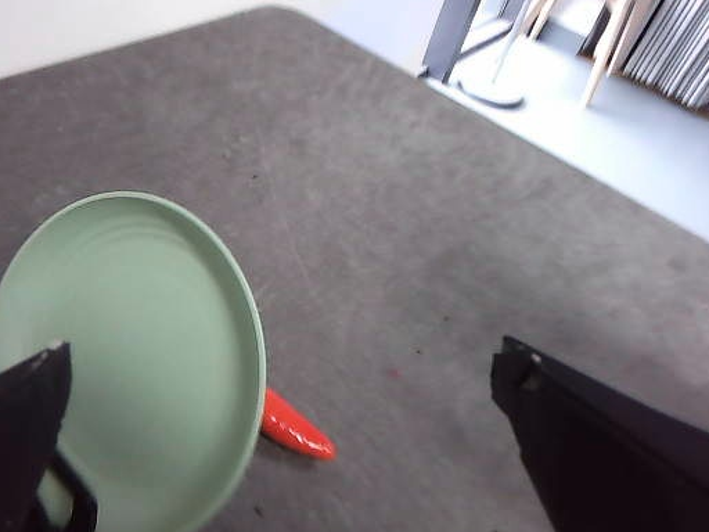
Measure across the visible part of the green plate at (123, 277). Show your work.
Physical span: about 20.1 cm
Edge pixels: (52, 216), (224, 502)
Span in the image = sqrt((224 - 52)^2 + (502 - 216)^2) = 334 px
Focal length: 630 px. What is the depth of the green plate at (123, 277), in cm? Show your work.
Distance = focal length * physical span / span in the image = 630 * 20.1 / 334 = 37.9 cm
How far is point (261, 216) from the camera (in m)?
0.613
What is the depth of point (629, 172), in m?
2.313
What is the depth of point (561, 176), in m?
0.772
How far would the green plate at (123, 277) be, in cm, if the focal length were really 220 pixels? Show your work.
Distance = focal length * physical span / span in the image = 220 * 20.1 / 334 = 13.2 cm
